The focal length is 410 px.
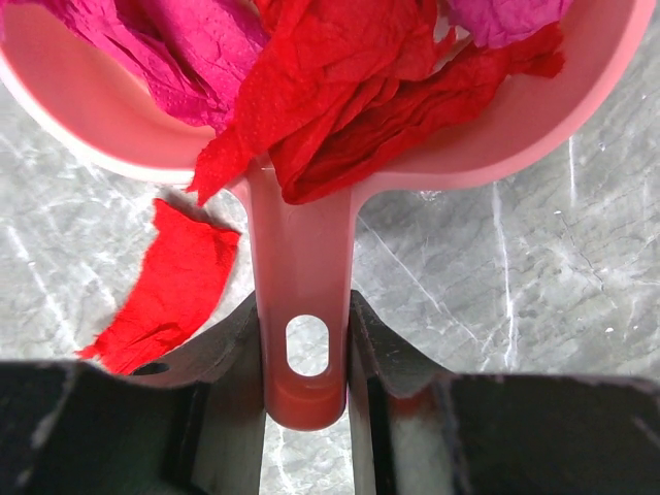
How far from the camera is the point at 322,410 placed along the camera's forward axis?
0.394 ft

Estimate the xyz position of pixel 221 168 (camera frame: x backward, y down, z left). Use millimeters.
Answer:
(-88, -18, 23)

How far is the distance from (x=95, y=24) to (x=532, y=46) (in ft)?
0.343

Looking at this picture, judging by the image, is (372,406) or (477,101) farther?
(477,101)

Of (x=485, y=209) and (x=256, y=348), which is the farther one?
(x=485, y=209)

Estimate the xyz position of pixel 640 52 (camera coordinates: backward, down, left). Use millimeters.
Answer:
(-140, -69, -109)

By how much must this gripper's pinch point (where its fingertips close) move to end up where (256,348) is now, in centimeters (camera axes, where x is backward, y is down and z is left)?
(4.5, 0.8, 1.3)

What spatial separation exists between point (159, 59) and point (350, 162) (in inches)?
2.08

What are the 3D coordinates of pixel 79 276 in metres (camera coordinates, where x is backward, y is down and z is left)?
(-0.208, 0.014, 0.129)

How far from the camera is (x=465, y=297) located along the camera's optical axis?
18.9cm

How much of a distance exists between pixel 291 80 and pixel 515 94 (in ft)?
0.196

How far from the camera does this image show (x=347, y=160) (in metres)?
0.093

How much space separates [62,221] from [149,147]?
4.91 inches

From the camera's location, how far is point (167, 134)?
10.9 centimetres

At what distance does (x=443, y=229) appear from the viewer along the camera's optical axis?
17.6 centimetres

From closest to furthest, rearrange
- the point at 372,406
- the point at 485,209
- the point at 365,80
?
the point at 372,406
the point at 365,80
the point at 485,209

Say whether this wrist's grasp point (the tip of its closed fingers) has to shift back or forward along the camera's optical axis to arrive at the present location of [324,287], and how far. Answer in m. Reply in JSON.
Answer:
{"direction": "back", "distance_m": 0.041}

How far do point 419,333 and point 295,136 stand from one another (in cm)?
14.2

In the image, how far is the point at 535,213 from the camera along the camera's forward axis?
16.9 centimetres

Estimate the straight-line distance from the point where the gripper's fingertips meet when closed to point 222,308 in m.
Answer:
0.077

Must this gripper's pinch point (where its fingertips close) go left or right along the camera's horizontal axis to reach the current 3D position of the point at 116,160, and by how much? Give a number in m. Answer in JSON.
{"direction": "left", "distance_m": 0.045}

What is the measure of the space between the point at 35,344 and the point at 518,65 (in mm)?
275

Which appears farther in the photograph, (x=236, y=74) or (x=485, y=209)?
(x=485, y=209)

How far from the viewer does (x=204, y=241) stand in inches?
7.15

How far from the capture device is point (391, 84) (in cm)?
8.7

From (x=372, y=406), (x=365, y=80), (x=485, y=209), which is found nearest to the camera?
(x=372, y=406)

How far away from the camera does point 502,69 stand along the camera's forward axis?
0.311 ft
